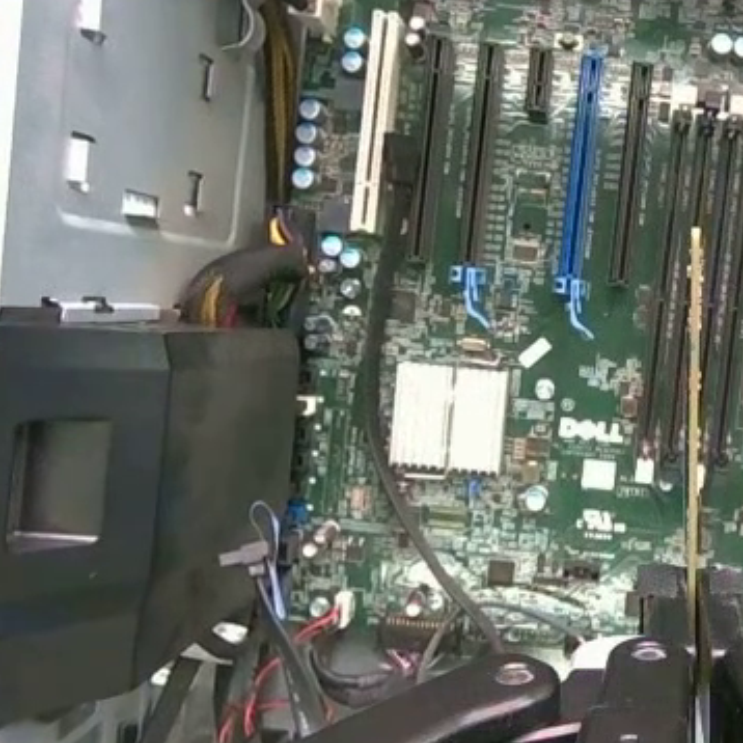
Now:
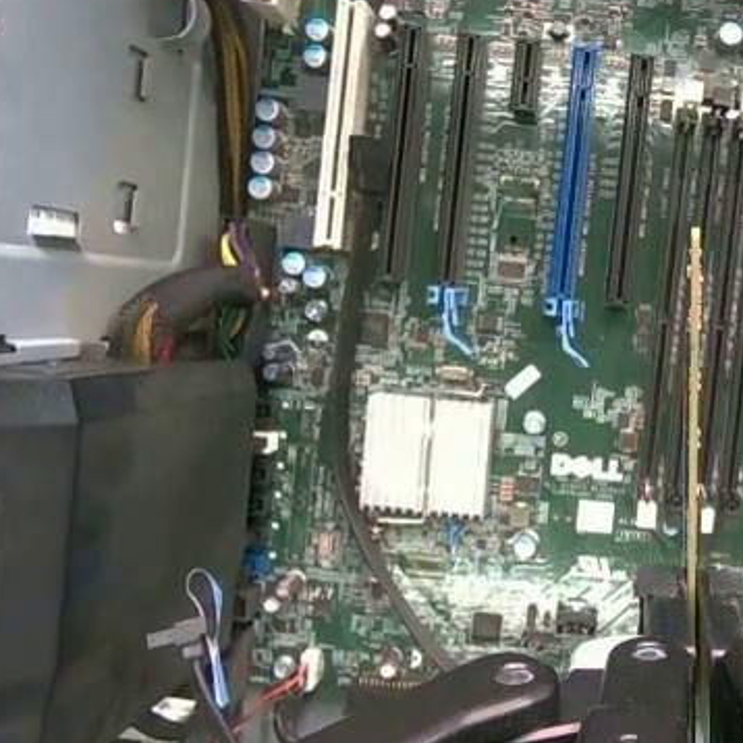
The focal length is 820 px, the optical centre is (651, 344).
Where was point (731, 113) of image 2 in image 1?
[721, 114]
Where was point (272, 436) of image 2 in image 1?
[311, 400]
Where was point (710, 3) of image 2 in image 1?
[704, 16]
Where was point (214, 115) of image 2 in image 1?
[263, 113]
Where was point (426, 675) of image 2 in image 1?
[447, 615]
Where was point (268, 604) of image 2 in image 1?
[307, 550]
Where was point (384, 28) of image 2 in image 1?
[414, 37]
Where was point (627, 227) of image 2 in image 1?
[629, 215]
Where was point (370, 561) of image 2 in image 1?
[398, 512]
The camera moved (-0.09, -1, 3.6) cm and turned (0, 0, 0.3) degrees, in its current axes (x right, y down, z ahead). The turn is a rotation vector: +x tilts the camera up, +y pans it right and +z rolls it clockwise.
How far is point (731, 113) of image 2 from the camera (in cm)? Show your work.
Match in image 1: (721, 114)
Lens distortion: small
Without the rotation = (721, 114) rotated by (0, 0, -0.3) degrees = (720, 114)
Disparity in x = 720 - 731 = -11 px
Pixels from centre = 720 - 651 = 69 px
Depth = (focal length · move right - pixels from centre · move ahead) / disparity = (820 · (-0.09) - 69 · 3.6) / (-11) = (-73.8 - 248.4) / (-11) = -322.2 / (-11) = 29.3 cm
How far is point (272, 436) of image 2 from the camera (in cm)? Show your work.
Match in image 1: (311, 400)
Lens distortion: small
Without the rotation = (311, 400) rotated by (0, 0, -0.3) degrees = (311, 402)
Disparity in x = 311 - 272 = 39 px
Pixels from centre = 311 - 651 = -340 px
Depth = (focal length · move right - pixels from centre · move ahead) / disparity = (820 · (-0.09) - (-340) · 3.6) / 39 = (-73.8 - (-1224)) / 39 = 1150.2 / 39 = 29.5 cm
